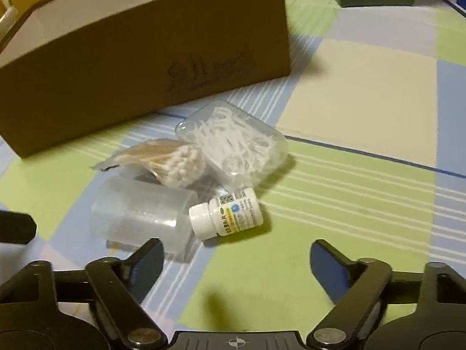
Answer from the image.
- How wide is the small white bottle at (233, 213), for grasping purposes? Report lengths in cm. Just the number.
= 2.6
- Need the small white bottle at (233, 213)'s length. Report lengths in cm. Just the number.
= 4.8
- distance from camera to the small white bottle at (233, 213)? Report lengths in cm. Just the number.
= 21.0
- The box at (182, 23) — depth? Report lengths in cm. Just the number.
= 25.8
